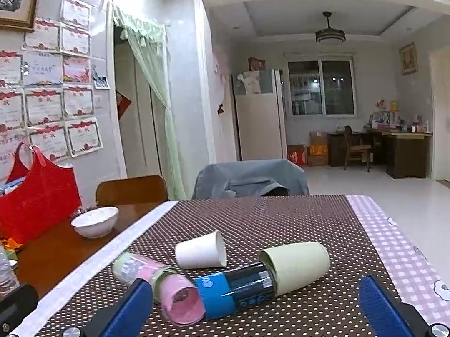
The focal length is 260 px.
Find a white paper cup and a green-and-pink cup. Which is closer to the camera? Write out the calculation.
White paper cup: at (201, 249), depth ≈ 46.4 cm
Green-and-pink cup: at (162, 287), depth ≈ 36.3 cm
Compare the depths: 36.3 < 46.4
Closer: green-and-pink cup
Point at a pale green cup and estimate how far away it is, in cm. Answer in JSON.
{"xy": [301, 267], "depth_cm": 37.8}
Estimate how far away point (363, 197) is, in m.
0.795
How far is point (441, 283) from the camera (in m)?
0.346
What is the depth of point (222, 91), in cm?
297.5
